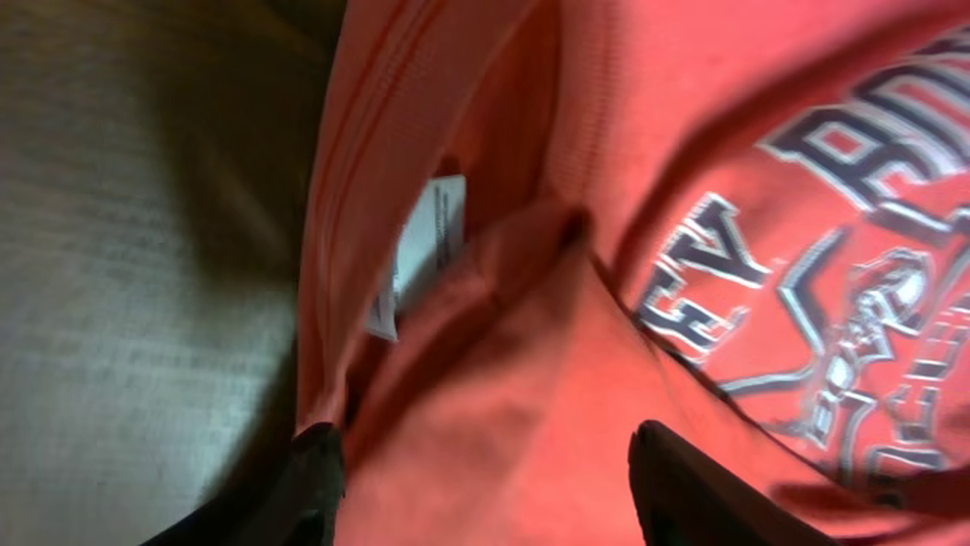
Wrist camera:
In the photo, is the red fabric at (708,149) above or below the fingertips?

above

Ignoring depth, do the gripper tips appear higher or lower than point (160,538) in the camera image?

higher

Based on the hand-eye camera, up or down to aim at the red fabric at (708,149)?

up

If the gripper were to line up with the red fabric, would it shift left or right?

right

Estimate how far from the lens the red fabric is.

5.6 inches

